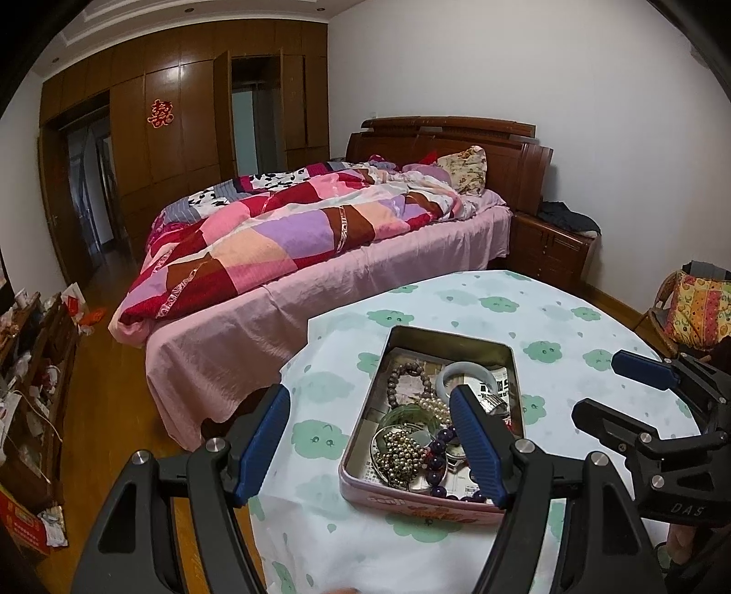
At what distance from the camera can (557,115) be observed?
1.178 meters

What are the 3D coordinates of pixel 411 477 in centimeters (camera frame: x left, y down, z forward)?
(-3.6, 13.7, 20.7)

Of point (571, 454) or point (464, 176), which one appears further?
point (464, 176)

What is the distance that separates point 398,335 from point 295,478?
199 millimetres

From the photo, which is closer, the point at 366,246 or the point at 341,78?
the point at 366,246

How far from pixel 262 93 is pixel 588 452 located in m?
4.131

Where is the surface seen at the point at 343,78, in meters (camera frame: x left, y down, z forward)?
(0.293, -2.776, 2.424)

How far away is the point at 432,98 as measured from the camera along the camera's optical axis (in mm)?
1837

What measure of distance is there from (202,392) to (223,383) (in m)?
0.073

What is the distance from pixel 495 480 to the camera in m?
0.066

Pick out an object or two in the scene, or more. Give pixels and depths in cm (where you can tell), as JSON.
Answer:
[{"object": "pearl strand", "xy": [437, 407]}, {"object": "chair", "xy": [664, 292]}, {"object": "pink rectangular tin", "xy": [427, 505], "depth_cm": 16.5}, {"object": "brown bead bracelet", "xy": [411, 373]}, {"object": "pale jade bangle", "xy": [466, 371]}, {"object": "patchwork quilt", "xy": [283, 238], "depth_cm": 83.4}]

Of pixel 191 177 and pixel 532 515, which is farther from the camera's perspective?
pixel 191 177

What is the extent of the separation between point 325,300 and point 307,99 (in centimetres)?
312.3

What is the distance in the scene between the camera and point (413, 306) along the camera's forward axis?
1.407 ft

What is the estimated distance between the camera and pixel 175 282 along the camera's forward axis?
0.666 meters

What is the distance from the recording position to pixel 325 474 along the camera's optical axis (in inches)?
8.52

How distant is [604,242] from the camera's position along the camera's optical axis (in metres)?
1.319

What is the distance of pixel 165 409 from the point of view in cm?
62.1
